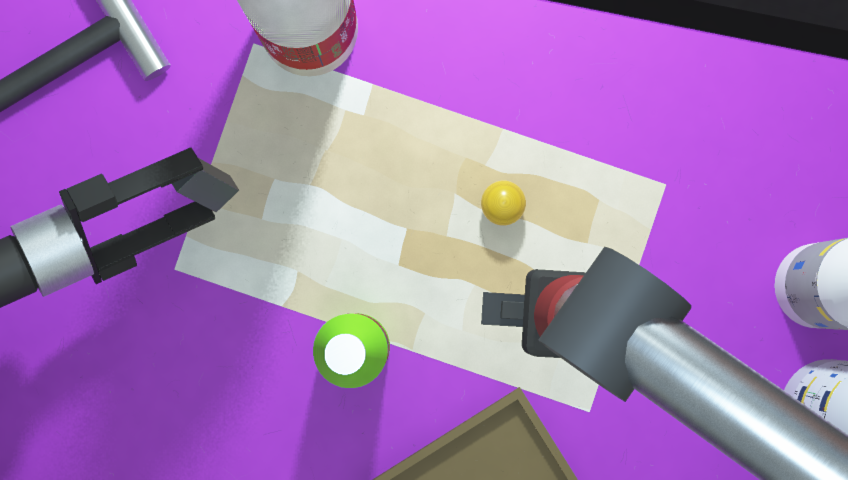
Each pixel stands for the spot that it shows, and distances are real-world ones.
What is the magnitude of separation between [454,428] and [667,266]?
0.239m

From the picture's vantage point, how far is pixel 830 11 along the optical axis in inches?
85.41

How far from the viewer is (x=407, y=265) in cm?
141.1

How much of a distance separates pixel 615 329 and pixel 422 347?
538 mm

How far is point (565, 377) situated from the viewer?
4.618ft

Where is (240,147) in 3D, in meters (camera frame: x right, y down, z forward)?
(-0.165, -0.083, 1.415)

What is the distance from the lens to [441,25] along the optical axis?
1421 mm

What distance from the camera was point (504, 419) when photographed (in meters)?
1.403

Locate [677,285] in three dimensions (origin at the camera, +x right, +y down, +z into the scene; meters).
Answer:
(0.227, 0.041, 1.412)

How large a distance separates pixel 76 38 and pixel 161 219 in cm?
18.8

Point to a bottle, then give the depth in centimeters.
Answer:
(351, 350), 117.7 centimeters

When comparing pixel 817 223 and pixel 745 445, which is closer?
pixel 745 445

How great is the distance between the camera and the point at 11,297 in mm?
1267

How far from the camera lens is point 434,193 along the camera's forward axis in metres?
1.414

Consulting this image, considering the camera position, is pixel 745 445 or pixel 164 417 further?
pixel 164 417

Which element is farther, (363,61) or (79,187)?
(363,61)

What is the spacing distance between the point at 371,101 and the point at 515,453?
340 mm

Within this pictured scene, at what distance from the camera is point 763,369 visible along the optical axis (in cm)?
140.9
